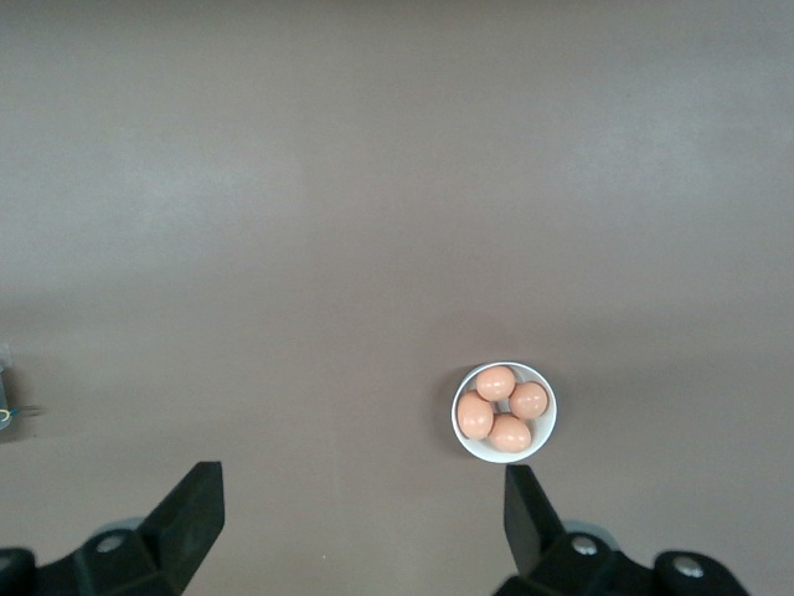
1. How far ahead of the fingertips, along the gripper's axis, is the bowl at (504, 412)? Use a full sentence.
To be level with the bowl at (504, 412), the gripper must still advance 373 mm.
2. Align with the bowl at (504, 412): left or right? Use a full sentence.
For alignment with the bowl at (504, 412), the direction of travel is right.
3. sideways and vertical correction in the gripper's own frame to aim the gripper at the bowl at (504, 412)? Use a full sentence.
Aligning the claw with the bowl at (504, 412) in gripper coordinates takes 134 mm to the right and 113 mm down.
